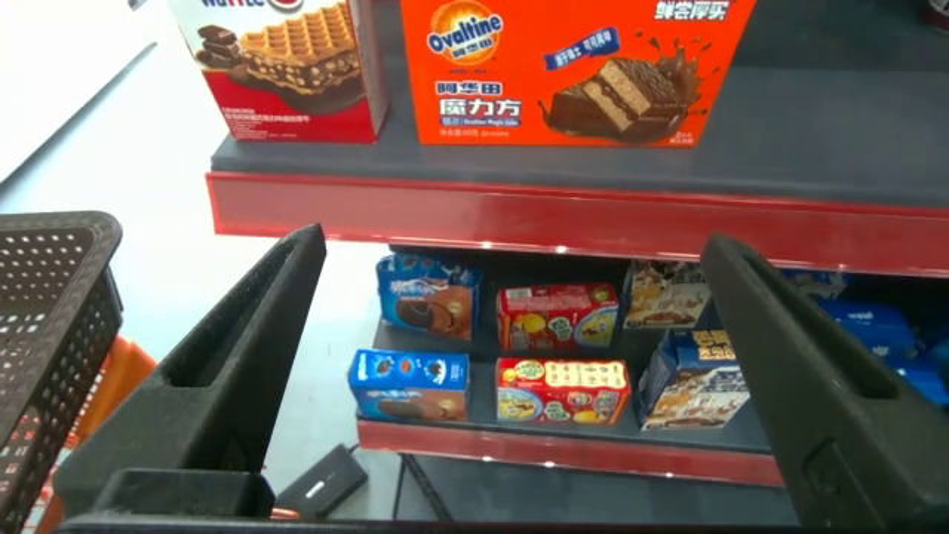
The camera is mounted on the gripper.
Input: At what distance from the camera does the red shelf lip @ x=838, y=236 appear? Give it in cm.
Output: 25.0 cm.
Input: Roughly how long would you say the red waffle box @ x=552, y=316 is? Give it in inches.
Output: 5.2 in.
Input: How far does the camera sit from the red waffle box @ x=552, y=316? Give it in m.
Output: 0.552 m.
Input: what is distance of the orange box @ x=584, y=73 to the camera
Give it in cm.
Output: 24.2 cm.
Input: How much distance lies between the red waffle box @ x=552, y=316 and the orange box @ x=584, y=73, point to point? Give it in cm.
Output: 34.5 cm.
